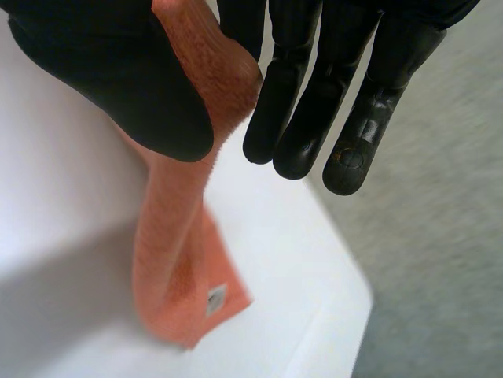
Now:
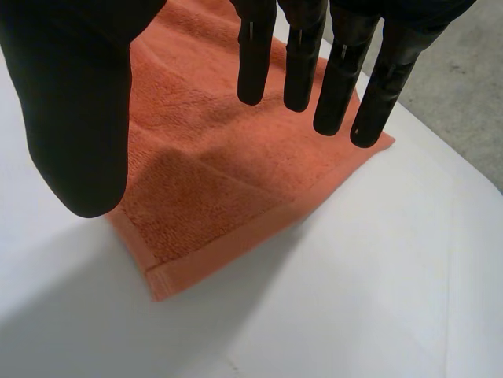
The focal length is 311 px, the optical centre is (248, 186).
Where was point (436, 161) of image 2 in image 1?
[322, 271]
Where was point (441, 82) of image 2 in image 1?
[351, 202]
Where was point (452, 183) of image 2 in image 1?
[325, 294]
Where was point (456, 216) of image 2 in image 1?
[311, 329]
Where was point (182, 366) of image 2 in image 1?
out of view
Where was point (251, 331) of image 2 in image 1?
out of view
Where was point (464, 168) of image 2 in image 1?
[347, 276]
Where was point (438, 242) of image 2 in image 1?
[281, 355]
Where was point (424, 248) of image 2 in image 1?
[266, 361]
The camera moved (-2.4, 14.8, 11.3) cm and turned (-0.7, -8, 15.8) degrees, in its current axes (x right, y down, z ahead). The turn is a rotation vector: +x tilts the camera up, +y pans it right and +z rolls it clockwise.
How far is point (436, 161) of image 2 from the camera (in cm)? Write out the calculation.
Match in image 1: (322, 271)
Lens distortion: small
With the camera's turn undone = (322, 271) rotated by (0.7, 8, -15.8) degrees = (390, 241)
Disparity in y = 241 - 161 = 80 px
Pixels from centre = 241 - 186 = 55 px
Depth = (focal length * move down - pixels from centre * move ahead) / disparity = (311 * 14.8 - 55 * 11.3) / 80 = (4602.8 - 621.5) / 80 = 3981.3 / 80 = 49.8 cm
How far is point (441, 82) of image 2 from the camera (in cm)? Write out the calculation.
Match in image 1: (351, 202)
Lens distortion: small
With the camera's turn undone = (351, 202) rotated by (0.7, 8, -15.8) degrees = (401, 163)
Disparity in y = 163 - 82 = 81 px
Pixels from centre = 163 - 186 = -23 px
Depth = (focal length * move down - pixels from centre * move ahead) / disparity = (311 * 14.8 - (-23) * 11.3) / 81 = (4602.8 - (-259.9)) / 81 = 4862.7 / 81 = 60.0 cm
